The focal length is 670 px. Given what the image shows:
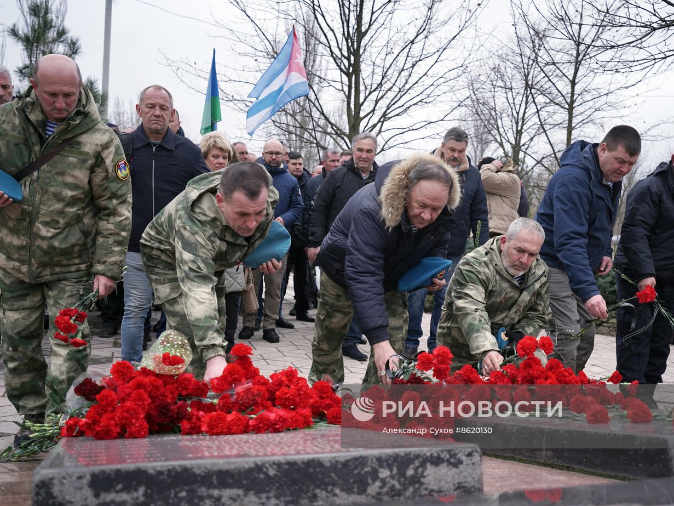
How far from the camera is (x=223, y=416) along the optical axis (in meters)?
2.57

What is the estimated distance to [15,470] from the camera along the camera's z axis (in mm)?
3244

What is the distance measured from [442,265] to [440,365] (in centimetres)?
125

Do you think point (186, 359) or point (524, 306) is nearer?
point (186, 359)

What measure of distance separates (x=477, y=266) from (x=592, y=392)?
1.12 m

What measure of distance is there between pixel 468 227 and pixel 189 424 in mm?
5154

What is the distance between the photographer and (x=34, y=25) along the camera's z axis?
42.1 ft

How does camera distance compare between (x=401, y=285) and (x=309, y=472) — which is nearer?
(x=309, y=472)

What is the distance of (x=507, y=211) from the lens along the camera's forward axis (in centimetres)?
832

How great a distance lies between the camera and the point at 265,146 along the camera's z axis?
26.1 feet

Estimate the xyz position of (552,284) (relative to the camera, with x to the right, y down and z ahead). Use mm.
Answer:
(1614, 238, 5041)

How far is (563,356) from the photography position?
4.89m

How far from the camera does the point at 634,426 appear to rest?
319 cm

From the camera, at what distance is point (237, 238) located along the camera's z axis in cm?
375

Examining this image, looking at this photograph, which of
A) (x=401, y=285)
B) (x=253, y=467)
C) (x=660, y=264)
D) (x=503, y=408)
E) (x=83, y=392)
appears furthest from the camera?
(x=660, y=264)

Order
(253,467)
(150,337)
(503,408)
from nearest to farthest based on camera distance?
(253,467)
(503,408)
(150,337)

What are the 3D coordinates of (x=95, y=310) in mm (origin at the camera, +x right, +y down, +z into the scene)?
(-3014, 718, 8425)

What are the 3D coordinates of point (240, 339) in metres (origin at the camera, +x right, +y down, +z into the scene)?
(-1.11, 0.98, 7.70)

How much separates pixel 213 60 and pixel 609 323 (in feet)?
24.7

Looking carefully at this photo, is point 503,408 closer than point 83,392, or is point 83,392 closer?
point 83,392

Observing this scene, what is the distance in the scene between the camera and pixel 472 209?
7.14m

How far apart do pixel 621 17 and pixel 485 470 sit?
5.28 m

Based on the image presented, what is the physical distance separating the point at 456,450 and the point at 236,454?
2.49ft
